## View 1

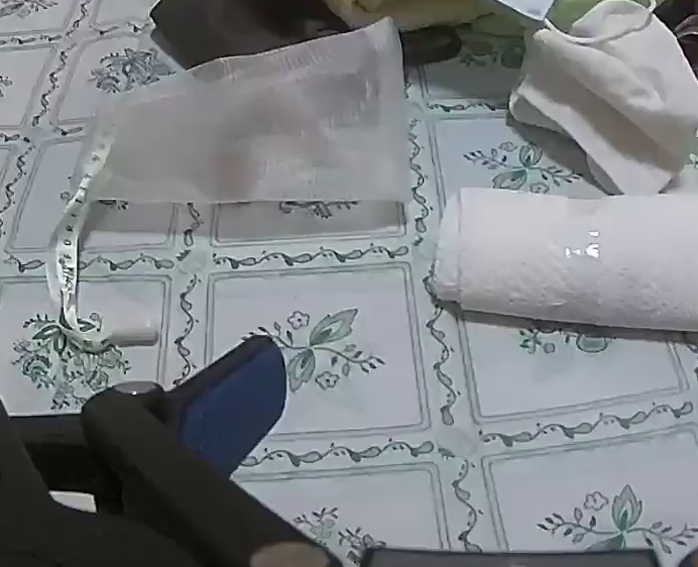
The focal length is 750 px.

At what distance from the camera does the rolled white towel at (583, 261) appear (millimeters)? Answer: The picture puts the rolled white towel at (583, 261) at a depth of 280 millimeters.
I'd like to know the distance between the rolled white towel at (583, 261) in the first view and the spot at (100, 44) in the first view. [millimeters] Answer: The spot at (100, 44) in the first view lies at a distance from the rolled white towel at (583, 261) in the first view of about 305 millimeters.
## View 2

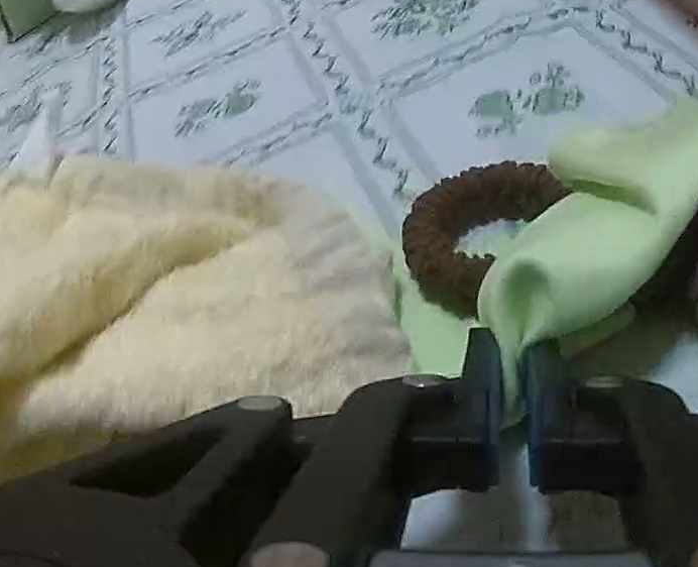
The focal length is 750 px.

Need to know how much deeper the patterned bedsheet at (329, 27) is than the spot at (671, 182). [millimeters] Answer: The patterned bedsheet at (329, 27) is more remote from the camera than the spot at (671, 182) by 183 millimeters.
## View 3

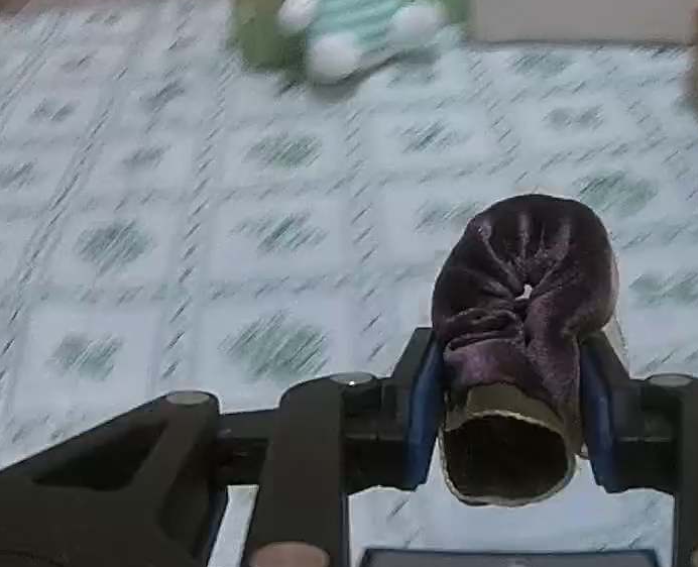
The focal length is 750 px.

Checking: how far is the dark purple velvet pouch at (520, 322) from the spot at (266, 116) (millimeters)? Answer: In the real scene, the dark purple velvet pouch at (520, 322) and the spot at (266, 116) are separated by 417 millimeters, point to point.
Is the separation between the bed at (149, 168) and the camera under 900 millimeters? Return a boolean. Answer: true
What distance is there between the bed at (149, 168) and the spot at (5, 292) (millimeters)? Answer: Taking depth into account, the bed at (149, 168) and the spot at (5, 292) are 135 millimeters apart.
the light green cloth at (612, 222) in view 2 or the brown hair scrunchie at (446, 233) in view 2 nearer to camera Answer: Checking the light green cloth at (612, 222) in view 2 against the brown hair scrunchie at (446, 233) in view 2, the one with less depth is the light green cloth.
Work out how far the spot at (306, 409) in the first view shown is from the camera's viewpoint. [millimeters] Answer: From where the picture was taken, the spot at (306, 409) in the first view shown is about 282 millimeters away.
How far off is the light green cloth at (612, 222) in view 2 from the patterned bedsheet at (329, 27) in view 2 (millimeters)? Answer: Going straight from the patterned bedsheet at (329, 27) in view 2 to the light green cloth at (612, 222) in view 2 covers 216 millimeters.
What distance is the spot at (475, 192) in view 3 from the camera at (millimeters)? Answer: The camera sees the spot at (475, 192) in view 3 at a depth of 444 millimeters.
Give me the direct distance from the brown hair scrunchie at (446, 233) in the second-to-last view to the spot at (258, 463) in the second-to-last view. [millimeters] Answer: Measured point to point, the brown hair scrunchie at (446, 233) in the second-to-last view and the spot at (258, 463) in the second-to-last view are 114 millimeters apart.
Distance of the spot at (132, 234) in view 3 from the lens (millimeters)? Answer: The estimated depth of the spot at (132, 234) in view 3 from the camera is 442 millimeters.
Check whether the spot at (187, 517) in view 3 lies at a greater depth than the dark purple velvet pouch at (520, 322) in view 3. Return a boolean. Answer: false
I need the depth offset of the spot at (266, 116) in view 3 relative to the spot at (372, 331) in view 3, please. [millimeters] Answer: From the viewpoint, the spot at (266, 116) in view 3 is farther than the spot at (372, 331) in view 3 by approximately 160 millimeters.
